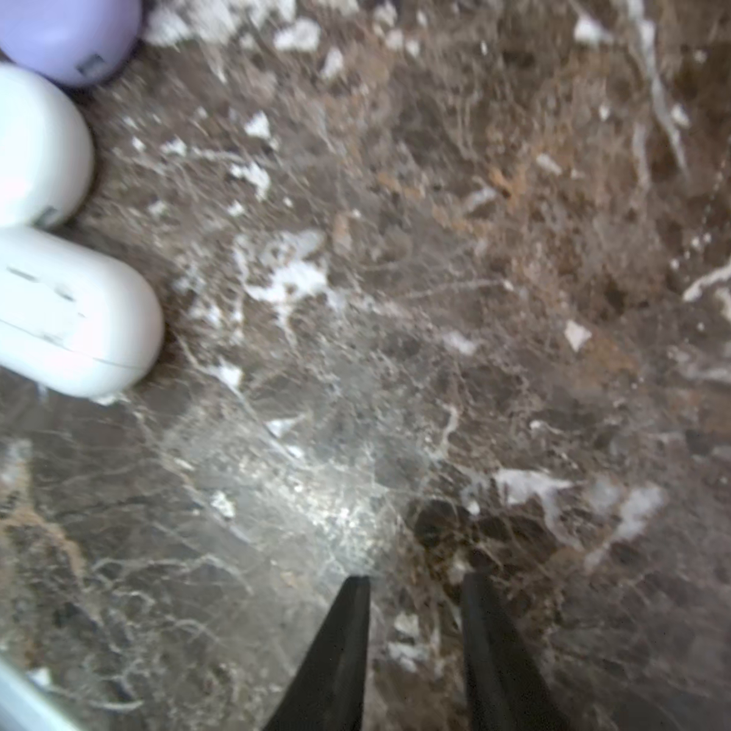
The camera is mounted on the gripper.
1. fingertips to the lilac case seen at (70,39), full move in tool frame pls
10.7 cm left, 11.6 cm up and 9.3 cm forward
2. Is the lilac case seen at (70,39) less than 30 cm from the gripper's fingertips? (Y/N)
Y
